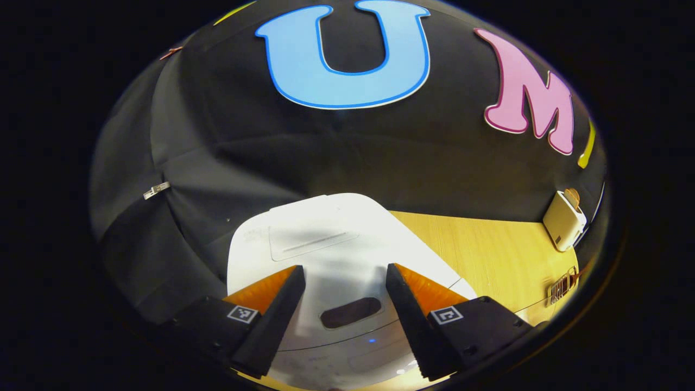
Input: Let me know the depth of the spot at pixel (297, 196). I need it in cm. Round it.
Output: The spot at pixel (297, 196) sits about 51 centimeters away.
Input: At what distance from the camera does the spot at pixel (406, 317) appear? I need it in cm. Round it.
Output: Roughly 9 centimeters from the viewpoint.
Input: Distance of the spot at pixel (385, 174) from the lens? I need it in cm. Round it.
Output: Somewhere near 37 centimeters.
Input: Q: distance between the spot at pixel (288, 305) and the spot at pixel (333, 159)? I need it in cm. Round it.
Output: Close to 33 centimeters.
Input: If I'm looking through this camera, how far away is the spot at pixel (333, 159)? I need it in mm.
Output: I'd say 374 millimeters.
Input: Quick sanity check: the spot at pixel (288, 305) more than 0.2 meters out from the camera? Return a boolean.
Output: False
